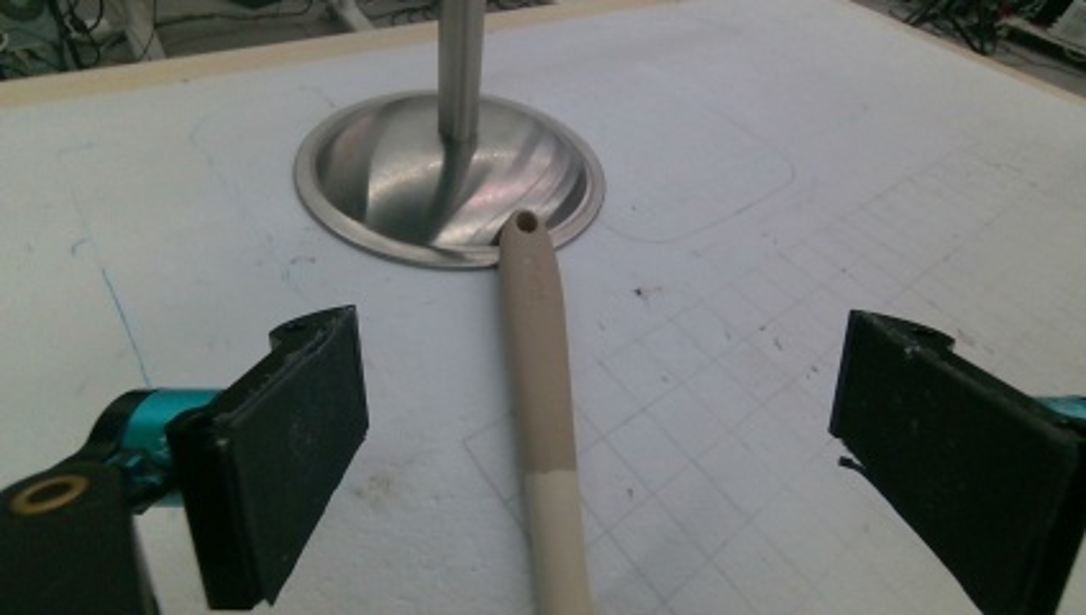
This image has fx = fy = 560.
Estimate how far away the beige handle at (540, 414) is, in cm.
18.0
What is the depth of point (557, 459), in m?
0.167
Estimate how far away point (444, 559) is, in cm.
15.2
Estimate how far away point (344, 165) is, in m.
0.258
